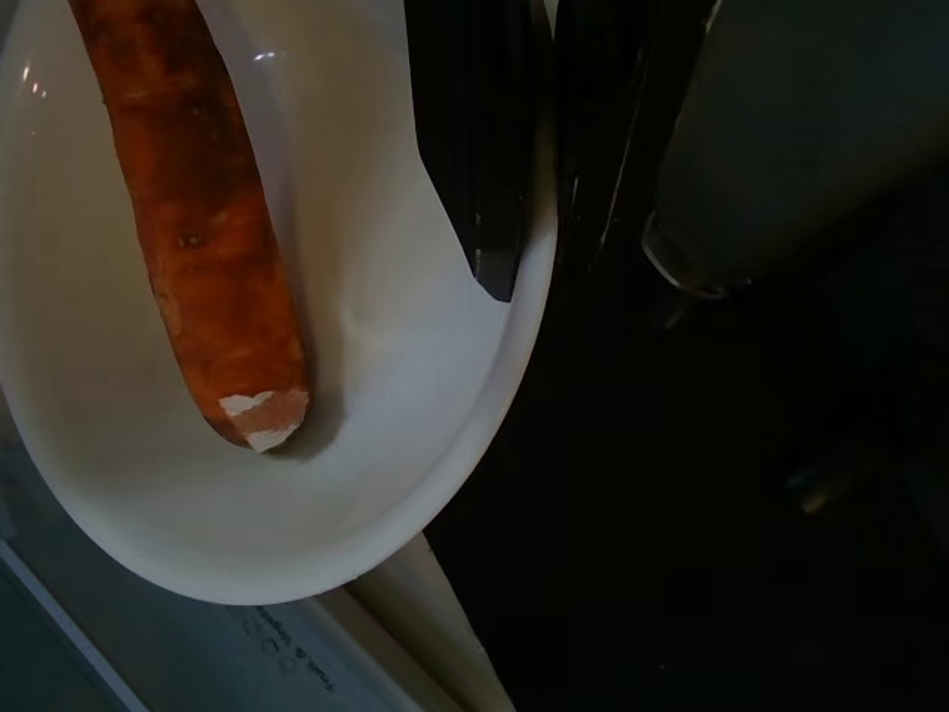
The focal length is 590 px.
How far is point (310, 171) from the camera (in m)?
0.15
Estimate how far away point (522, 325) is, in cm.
8.2
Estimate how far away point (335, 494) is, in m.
0.13
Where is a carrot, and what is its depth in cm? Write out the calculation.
Location: (200, 223)
Endpoints: (138, 234), (264, 198)
Size in pixels = sqrt((264 - 138)**2 + (234 - 198)**2) = 131 px
True size ~ 3.0 cm
Distance from the camera = focal length * true size / size in pixels = 590 * 3.0 / 131 = 13.5 cm
